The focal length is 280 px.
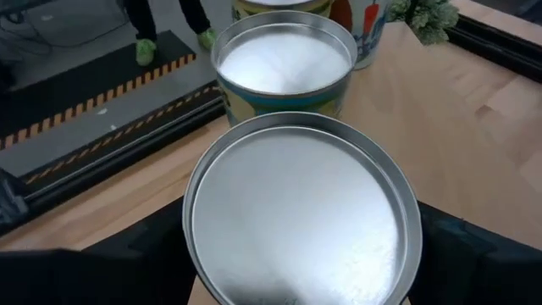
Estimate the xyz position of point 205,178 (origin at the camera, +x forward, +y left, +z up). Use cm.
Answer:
(8.8, 2.2, -0.7)

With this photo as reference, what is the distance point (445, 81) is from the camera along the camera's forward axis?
0.262 m

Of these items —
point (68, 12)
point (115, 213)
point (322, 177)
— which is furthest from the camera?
point (68, 12)

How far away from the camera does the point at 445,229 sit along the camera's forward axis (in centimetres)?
7.1

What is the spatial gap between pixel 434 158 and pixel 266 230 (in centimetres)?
18.2

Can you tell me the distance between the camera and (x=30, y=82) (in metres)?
1.801

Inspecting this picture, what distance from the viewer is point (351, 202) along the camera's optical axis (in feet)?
0.279

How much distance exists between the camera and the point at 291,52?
0.133 m

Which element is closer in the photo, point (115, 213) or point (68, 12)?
point (115, 213)

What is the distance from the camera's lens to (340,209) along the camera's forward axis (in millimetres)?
84

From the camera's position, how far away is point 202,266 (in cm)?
7.4

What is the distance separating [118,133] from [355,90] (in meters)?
1.585

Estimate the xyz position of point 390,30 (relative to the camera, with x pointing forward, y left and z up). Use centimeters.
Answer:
(31.8, -13.8, 14.6)

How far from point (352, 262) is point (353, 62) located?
88mm

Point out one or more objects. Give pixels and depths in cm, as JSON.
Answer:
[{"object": "can", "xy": [301, 222], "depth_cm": 8.2}]

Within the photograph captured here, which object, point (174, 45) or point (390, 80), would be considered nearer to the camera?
point (390, 80)

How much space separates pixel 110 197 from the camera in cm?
35.7

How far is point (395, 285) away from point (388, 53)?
274 mm
